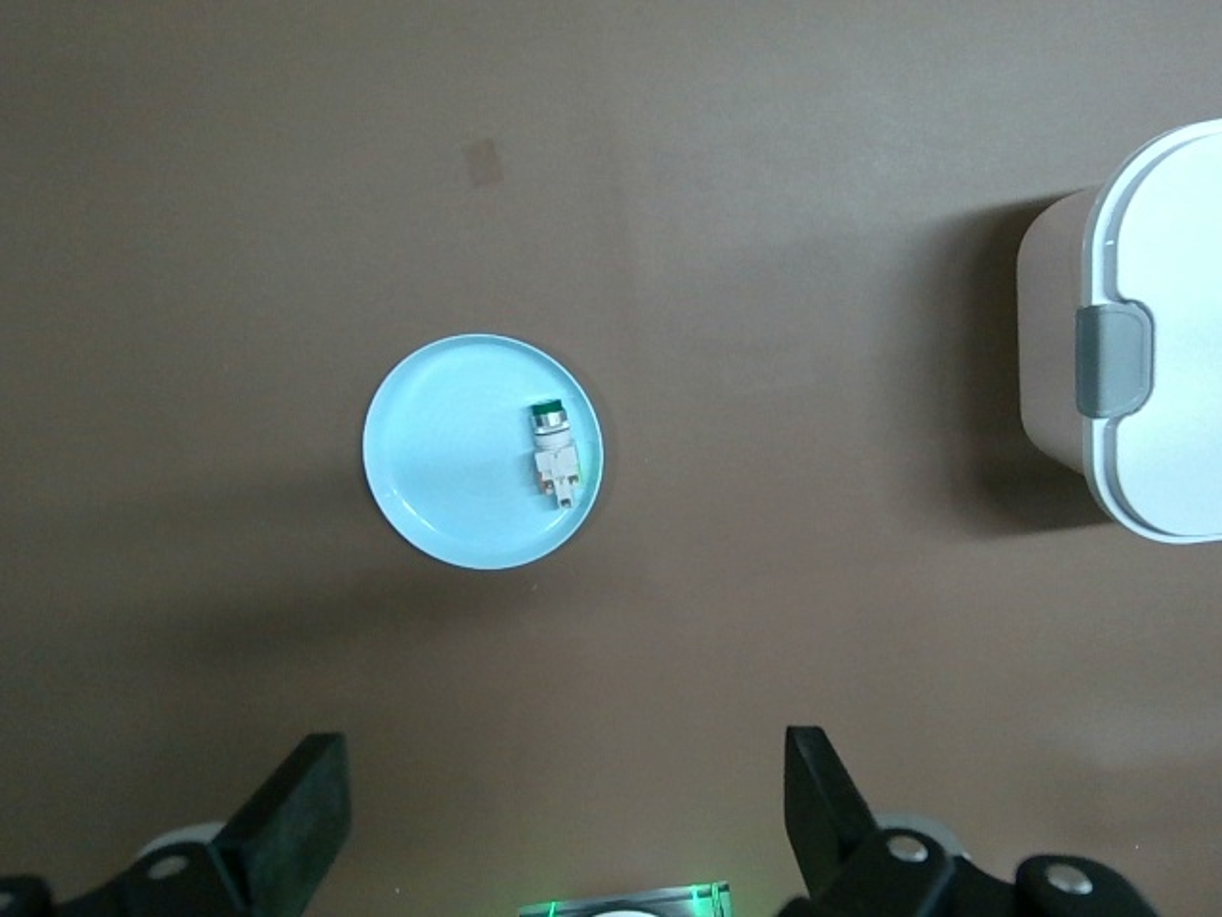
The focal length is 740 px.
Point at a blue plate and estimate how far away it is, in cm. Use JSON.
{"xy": [447, 425], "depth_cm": 57.6}
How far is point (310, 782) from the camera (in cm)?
13.1
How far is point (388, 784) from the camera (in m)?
0.651
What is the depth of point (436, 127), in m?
0.530
